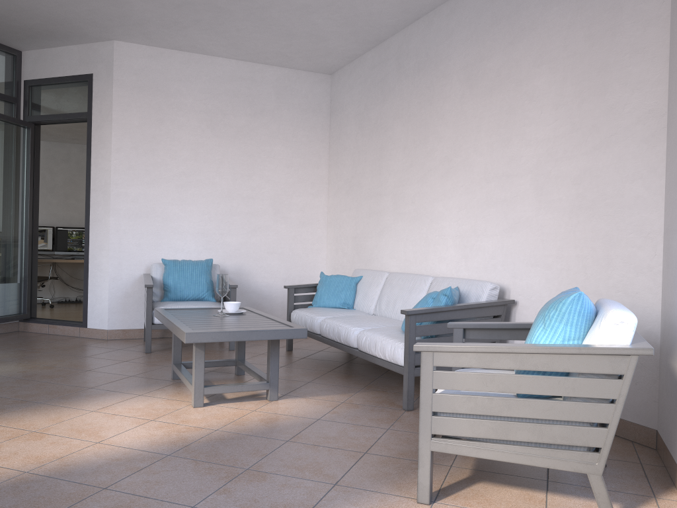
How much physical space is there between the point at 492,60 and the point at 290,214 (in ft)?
9.85

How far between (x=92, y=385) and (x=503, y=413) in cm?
285

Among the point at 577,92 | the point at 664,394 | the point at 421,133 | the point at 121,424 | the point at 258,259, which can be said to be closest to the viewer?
the point at 664,394

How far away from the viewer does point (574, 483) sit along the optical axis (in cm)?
244

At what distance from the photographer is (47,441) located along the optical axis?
9.11 ft

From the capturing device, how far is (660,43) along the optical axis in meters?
2.91

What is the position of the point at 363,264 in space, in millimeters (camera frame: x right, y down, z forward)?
(251, 108, 5783)

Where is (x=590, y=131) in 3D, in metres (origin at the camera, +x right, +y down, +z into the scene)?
(1.41, -0.68, 3.29)

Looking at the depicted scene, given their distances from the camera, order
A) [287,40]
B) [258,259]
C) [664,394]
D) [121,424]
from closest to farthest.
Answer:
[664,394] < [121,424] < [287,40] < [258,259]

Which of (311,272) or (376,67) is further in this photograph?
(311,272)

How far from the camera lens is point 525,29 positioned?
378cm

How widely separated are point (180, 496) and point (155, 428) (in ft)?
2.84

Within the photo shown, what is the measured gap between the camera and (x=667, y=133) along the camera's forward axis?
2.85 m

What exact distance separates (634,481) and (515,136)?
221cm

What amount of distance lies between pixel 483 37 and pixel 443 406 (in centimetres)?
296

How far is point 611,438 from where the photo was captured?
197cm

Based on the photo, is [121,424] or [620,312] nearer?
[620,312]

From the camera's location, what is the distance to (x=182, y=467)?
98.4 inches

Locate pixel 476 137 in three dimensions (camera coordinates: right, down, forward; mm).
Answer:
(991, -834, 4215)

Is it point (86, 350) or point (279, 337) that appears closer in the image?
point (279, 337)

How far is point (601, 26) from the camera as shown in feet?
10.6

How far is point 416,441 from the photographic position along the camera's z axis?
2.92 metres

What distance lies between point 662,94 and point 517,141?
3.37ft
